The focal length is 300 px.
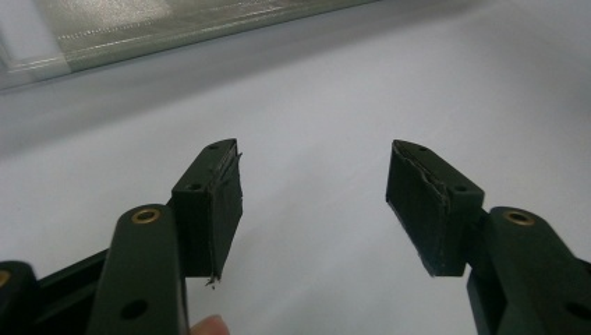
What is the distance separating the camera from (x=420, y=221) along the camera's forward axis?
8.9 centimetres

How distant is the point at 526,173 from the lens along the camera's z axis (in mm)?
212

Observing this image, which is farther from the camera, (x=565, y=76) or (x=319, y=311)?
(x=565, y=76)

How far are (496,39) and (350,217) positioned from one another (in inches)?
10.82

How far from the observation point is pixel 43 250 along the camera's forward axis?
12.4cm

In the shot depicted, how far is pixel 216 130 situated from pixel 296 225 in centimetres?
7.1

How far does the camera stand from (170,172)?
154 millimetres

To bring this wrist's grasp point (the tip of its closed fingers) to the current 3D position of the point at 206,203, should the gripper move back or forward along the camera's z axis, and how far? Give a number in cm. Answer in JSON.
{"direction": "back", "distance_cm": 3.4}

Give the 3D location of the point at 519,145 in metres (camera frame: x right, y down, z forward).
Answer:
(0.168, -0.016, 0.226)

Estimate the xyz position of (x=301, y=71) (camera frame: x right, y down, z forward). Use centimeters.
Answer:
(0.4, -6.8, 21.6)

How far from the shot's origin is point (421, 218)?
0.09 m

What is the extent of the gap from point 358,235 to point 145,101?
141mm

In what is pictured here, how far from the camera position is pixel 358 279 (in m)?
0.15

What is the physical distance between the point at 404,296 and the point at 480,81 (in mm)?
206

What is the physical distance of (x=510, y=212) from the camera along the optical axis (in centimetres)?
7.3

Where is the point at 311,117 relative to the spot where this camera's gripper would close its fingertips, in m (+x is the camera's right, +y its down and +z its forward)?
(0.005, -0.027, 0.087)

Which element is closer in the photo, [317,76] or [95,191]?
[95,191]

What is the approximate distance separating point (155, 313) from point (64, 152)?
0.14 meters

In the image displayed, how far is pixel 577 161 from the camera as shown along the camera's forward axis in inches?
9.12

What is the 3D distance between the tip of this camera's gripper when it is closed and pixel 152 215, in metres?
0.06

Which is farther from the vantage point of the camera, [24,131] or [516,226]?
[24,131]

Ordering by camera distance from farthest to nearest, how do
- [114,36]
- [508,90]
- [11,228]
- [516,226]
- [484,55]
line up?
[484,55] → [508,90] → [114,36] → [11,228] → [516,226]

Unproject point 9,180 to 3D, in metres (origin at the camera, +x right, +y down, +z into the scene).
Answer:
(-0.129, 0.006, 0.136)

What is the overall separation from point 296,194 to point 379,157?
63mm

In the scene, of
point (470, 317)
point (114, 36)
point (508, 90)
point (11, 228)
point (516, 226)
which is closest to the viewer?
point (516, 226)

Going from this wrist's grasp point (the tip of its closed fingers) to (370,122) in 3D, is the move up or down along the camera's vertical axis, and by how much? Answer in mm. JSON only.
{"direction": "up", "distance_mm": 26}

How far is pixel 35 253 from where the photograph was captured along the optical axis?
12.3 centimetres
